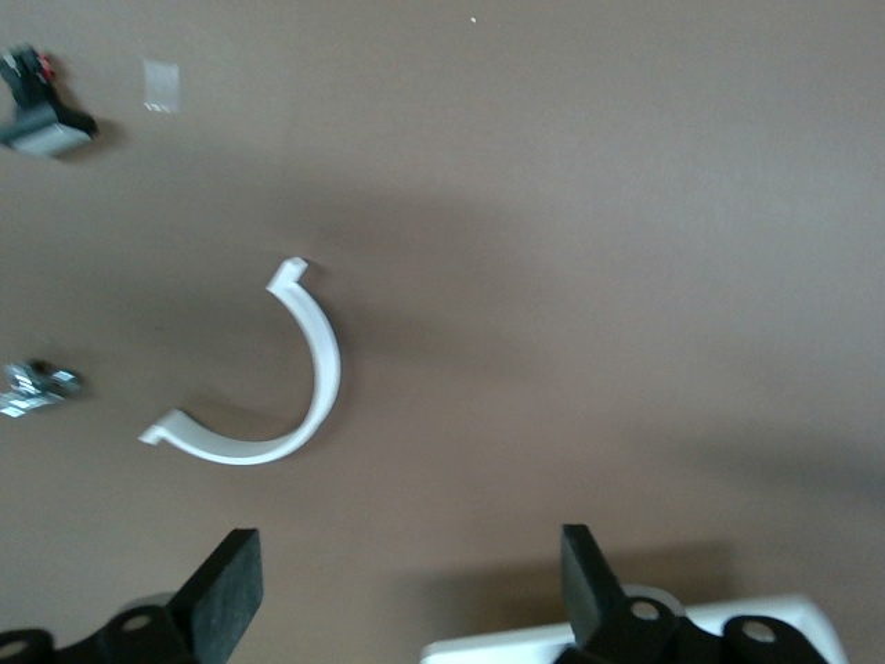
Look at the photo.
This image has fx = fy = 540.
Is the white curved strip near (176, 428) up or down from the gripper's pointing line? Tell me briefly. Move the gripper down.
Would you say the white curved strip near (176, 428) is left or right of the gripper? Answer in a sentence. To center on the white curved strip near (176, 428), the arm must translate left.
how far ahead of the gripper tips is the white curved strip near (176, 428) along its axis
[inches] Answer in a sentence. In the gripper's forward direction, the gap from the tips to the white curved strip near (176, 428) measures 9.9 inches.
